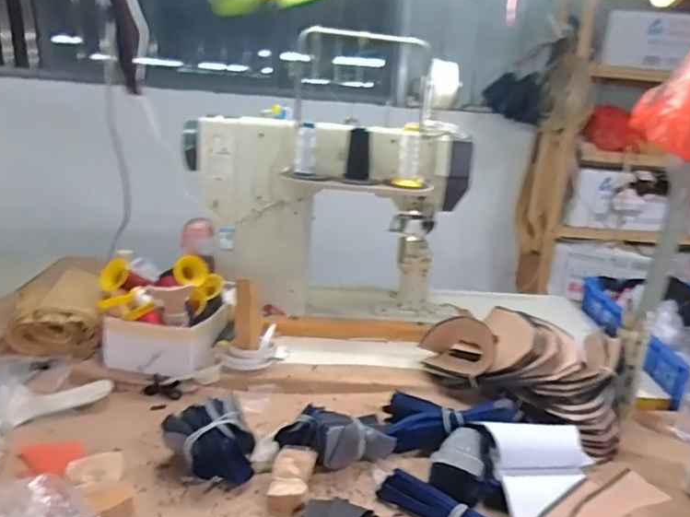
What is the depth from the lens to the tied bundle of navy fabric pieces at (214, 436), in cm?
75.2
